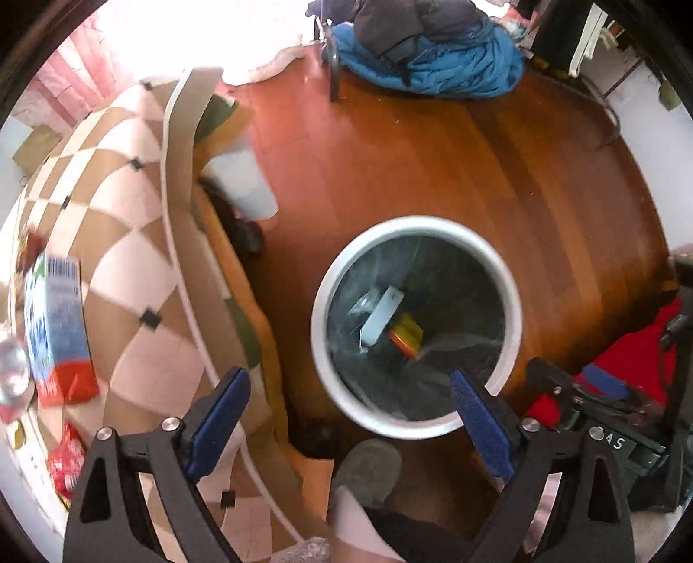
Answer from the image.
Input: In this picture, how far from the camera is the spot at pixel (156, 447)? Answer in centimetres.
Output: It's 5.1 cm away.
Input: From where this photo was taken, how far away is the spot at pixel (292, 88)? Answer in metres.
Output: Depth: 0.593 m.
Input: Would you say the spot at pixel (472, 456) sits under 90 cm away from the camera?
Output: Yes.
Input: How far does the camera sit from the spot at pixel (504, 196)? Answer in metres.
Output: Roughly 0.575 m from the viewpoint.
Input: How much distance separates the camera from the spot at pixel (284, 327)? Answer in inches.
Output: Roughly 20.7 in from the viewpoint.
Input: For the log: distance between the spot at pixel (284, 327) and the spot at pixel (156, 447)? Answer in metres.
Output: 0.481 m or so.
